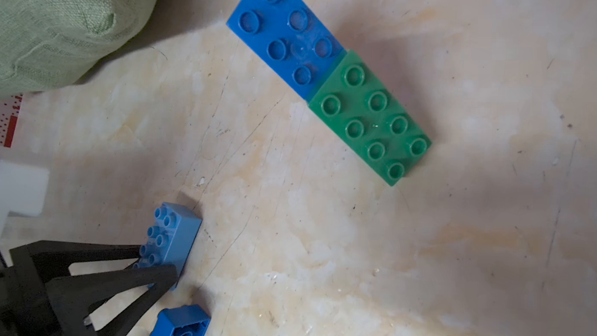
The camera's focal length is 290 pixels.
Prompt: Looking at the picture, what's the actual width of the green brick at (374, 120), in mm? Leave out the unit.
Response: 32

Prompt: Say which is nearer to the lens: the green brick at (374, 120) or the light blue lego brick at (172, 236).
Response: green brick

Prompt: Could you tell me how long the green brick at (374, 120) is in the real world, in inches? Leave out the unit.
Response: 2.6

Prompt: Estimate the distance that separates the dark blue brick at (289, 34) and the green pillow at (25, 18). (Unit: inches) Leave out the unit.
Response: 9.7

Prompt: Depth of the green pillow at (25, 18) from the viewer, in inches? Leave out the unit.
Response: 9.0

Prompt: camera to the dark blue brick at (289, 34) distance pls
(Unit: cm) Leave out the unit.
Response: 14.3

